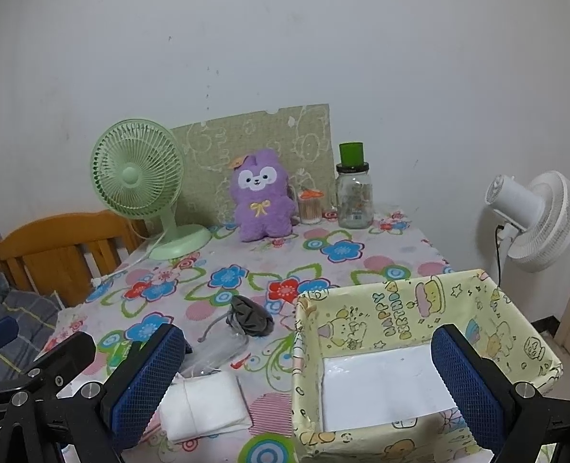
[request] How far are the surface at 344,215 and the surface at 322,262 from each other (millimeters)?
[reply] I get 162 millimeters.
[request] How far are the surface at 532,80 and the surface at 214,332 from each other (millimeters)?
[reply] I get 1076 millimeters.
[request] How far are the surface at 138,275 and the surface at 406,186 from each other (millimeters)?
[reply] I get 704 millimeters.
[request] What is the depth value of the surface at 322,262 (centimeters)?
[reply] Estimated at 53.2 centimeters.
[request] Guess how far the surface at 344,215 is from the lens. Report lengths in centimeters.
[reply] It's 64.8 centimeters away.
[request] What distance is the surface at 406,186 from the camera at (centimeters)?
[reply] The depth is 74.8 centimeters.
